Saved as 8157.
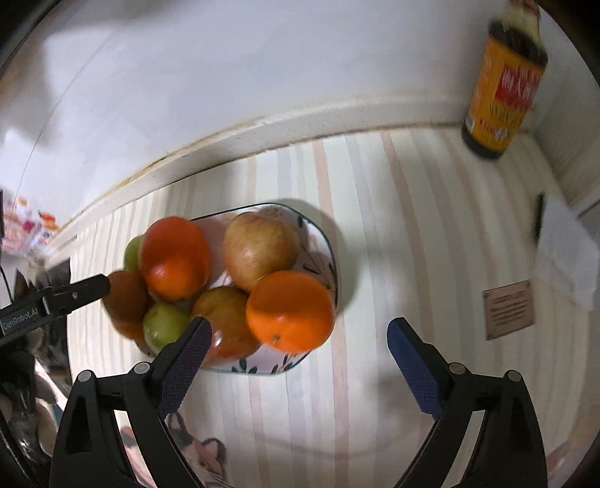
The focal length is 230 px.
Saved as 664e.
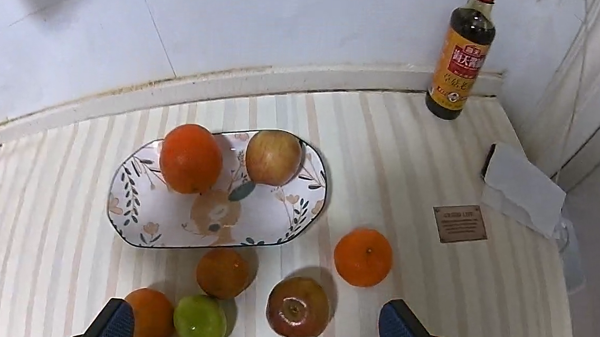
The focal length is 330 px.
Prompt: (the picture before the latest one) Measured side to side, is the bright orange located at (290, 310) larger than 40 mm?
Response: yes

